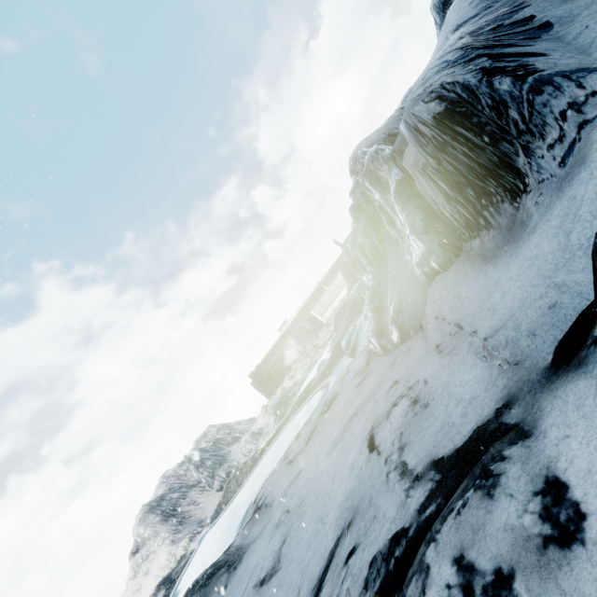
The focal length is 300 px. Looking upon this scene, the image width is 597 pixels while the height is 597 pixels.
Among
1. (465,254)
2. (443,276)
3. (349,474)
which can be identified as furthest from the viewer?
(443,276)

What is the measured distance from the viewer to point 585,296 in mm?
2867

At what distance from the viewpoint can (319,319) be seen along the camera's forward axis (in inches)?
1688

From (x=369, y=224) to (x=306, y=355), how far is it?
102 ft

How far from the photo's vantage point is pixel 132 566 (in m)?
22.9

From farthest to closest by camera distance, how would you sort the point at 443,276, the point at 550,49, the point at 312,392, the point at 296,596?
the point at 312,392
the point at 443,276
the point at 296,596
the point at 550,49

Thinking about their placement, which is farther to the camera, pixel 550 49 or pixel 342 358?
pixel 342 358

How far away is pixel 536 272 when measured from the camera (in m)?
3.71

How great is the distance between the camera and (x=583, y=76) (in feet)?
11.3

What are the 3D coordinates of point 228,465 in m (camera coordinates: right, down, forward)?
(-6.86, 16.30, 29.06)

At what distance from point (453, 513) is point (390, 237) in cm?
780

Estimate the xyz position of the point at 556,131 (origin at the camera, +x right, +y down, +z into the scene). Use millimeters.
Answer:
(3306, -2134, 3826)

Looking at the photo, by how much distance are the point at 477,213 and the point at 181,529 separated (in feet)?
100

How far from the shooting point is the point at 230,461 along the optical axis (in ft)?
97.6

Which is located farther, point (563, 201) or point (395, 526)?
point (563, 201)

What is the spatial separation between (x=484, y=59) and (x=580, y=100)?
5.03ft

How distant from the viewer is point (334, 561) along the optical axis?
4074 millimetres

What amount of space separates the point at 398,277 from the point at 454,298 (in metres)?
2.54

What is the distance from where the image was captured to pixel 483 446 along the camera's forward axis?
2898mm

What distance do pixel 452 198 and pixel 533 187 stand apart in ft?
4.66

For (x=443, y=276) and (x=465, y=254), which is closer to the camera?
(x=465, y=254)

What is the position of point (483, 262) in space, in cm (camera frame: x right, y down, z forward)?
(347, -67, 560)

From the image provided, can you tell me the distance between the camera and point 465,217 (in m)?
5.76
